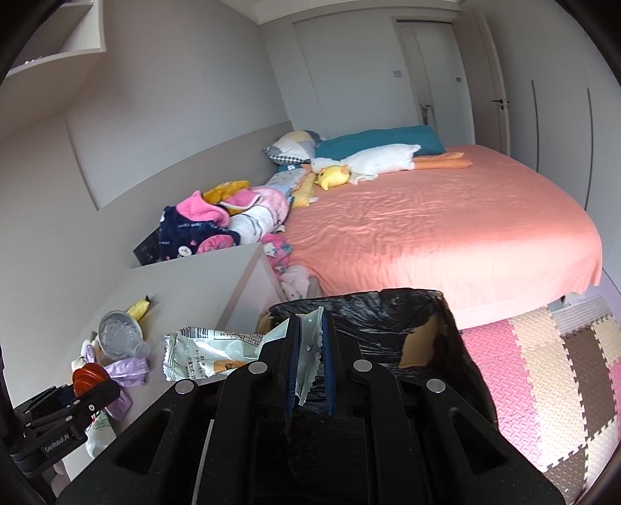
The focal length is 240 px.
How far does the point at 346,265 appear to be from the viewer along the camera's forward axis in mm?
828

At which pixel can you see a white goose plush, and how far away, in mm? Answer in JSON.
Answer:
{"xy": [380, 161], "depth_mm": 1393}

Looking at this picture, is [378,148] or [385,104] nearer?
[378,148]

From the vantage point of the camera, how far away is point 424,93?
9.265ft

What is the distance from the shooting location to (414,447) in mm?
41

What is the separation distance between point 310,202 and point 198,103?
2.804ft

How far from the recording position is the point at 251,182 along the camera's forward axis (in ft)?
4.83

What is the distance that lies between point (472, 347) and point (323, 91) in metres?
2.83

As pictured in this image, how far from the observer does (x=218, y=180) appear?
1.11 metres

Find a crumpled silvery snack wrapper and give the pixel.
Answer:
(217, 351)

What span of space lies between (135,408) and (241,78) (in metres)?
2.04

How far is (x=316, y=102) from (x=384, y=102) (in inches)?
31.73

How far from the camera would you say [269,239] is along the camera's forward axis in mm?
876

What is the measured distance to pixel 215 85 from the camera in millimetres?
1081

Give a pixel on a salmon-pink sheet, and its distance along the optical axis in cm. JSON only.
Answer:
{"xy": [445, 233], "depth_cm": 78.7}

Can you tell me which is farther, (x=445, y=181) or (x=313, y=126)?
(x=313, y=126)

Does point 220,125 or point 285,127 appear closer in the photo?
point 220,125

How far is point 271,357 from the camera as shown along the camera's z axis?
8.3 centimetres

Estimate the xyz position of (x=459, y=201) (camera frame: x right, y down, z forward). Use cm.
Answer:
(69.4, -28.2, 93.3)

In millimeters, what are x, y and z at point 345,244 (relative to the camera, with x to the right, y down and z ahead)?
(131, -66, 902)
